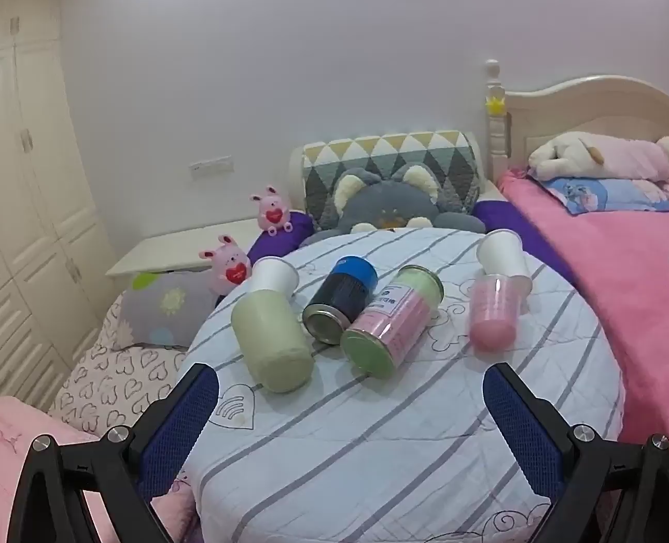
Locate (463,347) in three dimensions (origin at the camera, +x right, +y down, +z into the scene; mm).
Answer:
(143, 85, 327)

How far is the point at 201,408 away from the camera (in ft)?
0.310

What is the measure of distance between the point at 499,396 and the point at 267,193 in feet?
3.350

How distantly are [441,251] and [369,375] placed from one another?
27.3 centimetres

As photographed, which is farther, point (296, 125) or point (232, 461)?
point (296, 125)

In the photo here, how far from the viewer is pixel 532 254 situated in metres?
0.693

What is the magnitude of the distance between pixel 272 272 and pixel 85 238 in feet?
5.956

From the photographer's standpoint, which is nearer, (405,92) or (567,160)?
(567,160)

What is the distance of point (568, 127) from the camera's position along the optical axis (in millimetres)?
979

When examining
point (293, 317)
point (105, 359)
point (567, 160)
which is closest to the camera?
point (293, 317)

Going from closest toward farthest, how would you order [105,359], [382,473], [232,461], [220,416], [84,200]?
[382,473] → [232,461] → [220,416] → [105,359] → [84,200]

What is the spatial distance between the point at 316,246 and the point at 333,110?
0.852 metres

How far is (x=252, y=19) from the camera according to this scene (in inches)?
39.09

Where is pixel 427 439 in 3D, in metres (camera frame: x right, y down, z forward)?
(0.081, 0.148, 0.244)

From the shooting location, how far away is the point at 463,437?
0.236 m

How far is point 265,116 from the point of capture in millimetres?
1237

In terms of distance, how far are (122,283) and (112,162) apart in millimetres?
704

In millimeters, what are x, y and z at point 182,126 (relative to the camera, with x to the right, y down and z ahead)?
(-737, -693, 1295)

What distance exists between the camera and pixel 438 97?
1.084 metres

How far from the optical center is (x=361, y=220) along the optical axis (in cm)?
102.6

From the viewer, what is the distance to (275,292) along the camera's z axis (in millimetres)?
373

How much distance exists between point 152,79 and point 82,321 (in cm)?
139.8

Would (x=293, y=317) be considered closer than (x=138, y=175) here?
Yes
